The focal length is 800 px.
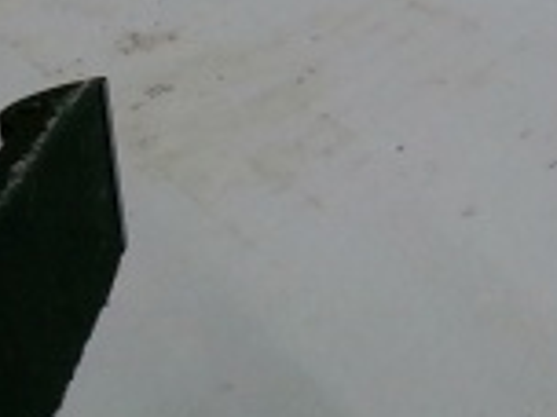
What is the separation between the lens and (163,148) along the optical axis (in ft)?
0.793

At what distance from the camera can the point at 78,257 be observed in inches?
3.99

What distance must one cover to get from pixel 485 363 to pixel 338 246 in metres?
0.049

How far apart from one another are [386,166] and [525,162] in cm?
4.0

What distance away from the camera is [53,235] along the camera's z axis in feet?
0.305

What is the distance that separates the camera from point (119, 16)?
0.296 metres

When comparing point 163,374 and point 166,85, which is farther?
point 166,85

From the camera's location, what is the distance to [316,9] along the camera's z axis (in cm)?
29.0

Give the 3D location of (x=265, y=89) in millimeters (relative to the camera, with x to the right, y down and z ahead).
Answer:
(-4, -39, 259)

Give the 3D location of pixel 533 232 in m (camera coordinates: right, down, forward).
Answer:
(0.067, 0.006, 0.206)

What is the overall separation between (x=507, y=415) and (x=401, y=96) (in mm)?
113

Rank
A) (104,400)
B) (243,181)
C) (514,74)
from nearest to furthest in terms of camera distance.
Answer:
(104,400) → (243,181) → (514,74)

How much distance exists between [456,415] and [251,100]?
12.4 centimetres

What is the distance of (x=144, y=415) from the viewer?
179 mm

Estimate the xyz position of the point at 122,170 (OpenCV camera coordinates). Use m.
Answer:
(-0.045, -0.012, 0.236)

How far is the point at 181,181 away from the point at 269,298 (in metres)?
0.051

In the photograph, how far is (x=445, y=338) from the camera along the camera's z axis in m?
0.186

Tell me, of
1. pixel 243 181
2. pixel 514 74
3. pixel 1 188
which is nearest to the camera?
pixel 1 188

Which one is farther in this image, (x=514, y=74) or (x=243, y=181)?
(x=514, y=74)

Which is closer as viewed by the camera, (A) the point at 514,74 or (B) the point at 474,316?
(B) the point at 474,316

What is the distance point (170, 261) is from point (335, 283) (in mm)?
44

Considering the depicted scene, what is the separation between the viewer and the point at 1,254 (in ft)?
0.265

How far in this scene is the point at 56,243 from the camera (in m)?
0.094
